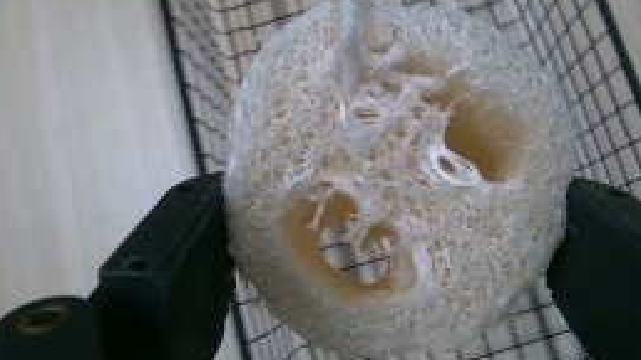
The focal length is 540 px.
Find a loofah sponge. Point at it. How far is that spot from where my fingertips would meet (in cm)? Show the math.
Where the fingertips would meet: at (381, 210), depth: about 11.2 cm
Loofah sponge: at (401, 135), depth: about 7.5 cm
Ahead = object depth - fingertip depth = 7.5 - 11.2 = -3.7 cm
Right of the fingertips: about 0.0 cm
Down from the fingertips: about -1.3 cm
Straight-line distance = sqrt(ahead^2 + right^2 + down^2) = sqrt((-3.7)^2 + 0.0^2 + (-1.3)^2) = 3.9 cm
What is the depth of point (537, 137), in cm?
7.4
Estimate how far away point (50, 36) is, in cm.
28.5
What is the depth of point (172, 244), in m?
0.07
